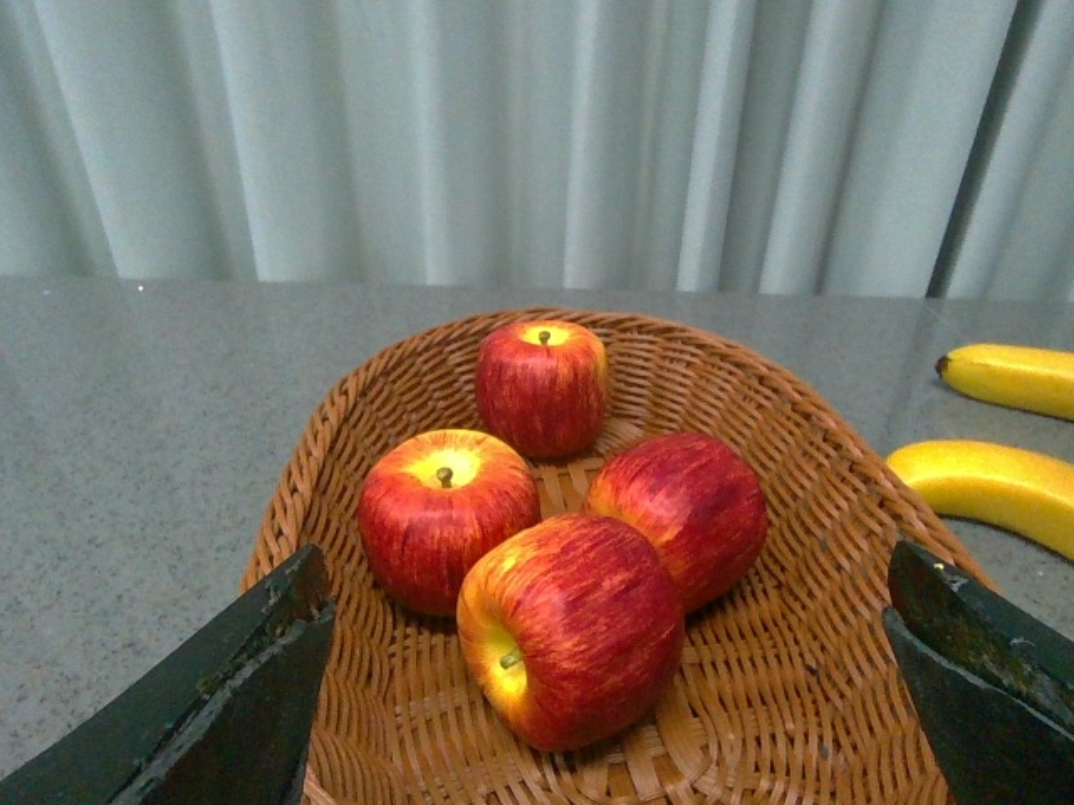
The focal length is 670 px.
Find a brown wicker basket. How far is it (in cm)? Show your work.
Position in the image: (789, 708)
Opposite edges: (252, 557), (969, 555)
Span in pixels = √((969 - 252)² + (557 - 555)²) = 717 px
Actual span ≈ 24.1 cm
Distance from the camera = focal length × actual span / span in pixels = 670 × 24.1 / 717 = 22.5 cm
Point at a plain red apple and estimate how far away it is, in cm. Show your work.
Position in the image: (573, 624)
Opposite edges: (514, 537), (632, 721)
Span in pixels = √((632 - 514)² + (721 - 537)²) = 219 px
Actual span ≈ 6.5 cm
Distance from the camera = focal length × actual span / span in pixels = 670 × 6.5 / 219 = 19.9 cm
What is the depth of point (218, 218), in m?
0.668
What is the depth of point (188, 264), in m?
0.661
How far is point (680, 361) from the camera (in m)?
0.380
